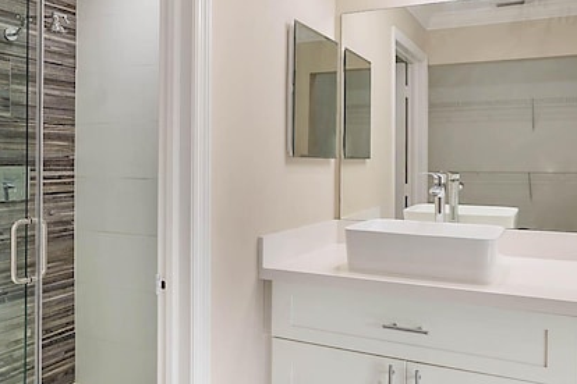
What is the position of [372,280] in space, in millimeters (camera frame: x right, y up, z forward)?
(271, -281, 1717)

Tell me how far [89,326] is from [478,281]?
2.00 m

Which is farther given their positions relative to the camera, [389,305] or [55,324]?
[55,324]

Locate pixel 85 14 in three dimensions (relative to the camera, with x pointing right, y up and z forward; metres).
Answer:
(-1.03, 0.91, 2.75)

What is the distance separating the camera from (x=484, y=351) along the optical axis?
159 cm

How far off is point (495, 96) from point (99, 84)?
1872 mm

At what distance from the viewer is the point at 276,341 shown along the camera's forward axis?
193 cm

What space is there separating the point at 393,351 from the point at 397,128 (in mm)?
1019

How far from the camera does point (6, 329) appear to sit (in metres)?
1.79

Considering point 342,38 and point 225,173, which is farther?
point 342,38

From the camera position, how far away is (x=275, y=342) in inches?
76.0

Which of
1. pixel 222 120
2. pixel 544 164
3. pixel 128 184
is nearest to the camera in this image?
pixel 222 120

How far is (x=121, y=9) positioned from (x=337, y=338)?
6.14 ft

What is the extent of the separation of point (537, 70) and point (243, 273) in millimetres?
1381

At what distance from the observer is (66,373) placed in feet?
9.28

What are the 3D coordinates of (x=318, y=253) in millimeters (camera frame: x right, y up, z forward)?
(123, -247, 2169)

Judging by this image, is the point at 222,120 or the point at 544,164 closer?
the point at 222,120

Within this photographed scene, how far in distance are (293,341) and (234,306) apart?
269 mm

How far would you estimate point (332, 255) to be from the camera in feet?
7.04

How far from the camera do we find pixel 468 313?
1.61 m

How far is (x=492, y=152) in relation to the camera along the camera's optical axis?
2150 mm

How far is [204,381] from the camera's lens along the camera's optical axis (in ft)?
5.36

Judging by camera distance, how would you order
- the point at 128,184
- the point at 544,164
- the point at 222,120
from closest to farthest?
1. the point at 222,120
2. the point at 544,164
3. the point at 128,184
